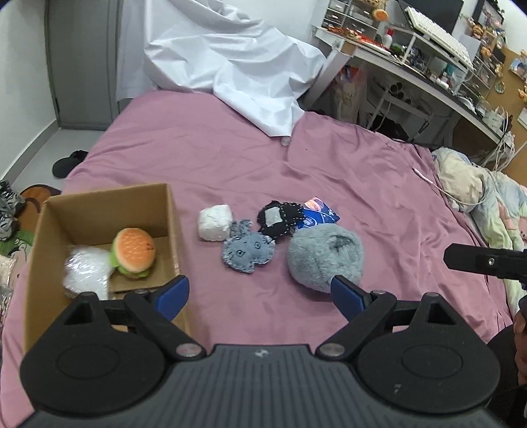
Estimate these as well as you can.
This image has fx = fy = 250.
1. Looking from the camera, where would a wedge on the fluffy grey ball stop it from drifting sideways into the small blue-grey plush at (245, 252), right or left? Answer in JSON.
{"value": "left"}
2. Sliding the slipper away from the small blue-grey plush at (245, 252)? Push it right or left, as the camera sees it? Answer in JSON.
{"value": "left"}
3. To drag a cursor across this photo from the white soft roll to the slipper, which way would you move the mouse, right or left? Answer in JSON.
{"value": "left"}
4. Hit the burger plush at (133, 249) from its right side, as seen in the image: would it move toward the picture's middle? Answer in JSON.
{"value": "no"}
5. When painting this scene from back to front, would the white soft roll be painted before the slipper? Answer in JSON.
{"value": "no"}
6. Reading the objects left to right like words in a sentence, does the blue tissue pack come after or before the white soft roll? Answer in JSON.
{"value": "after"}
